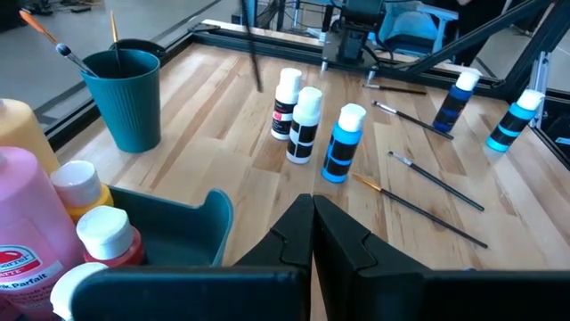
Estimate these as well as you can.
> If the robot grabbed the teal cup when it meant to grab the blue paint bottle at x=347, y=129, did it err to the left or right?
left
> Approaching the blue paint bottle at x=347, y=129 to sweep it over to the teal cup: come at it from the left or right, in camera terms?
right
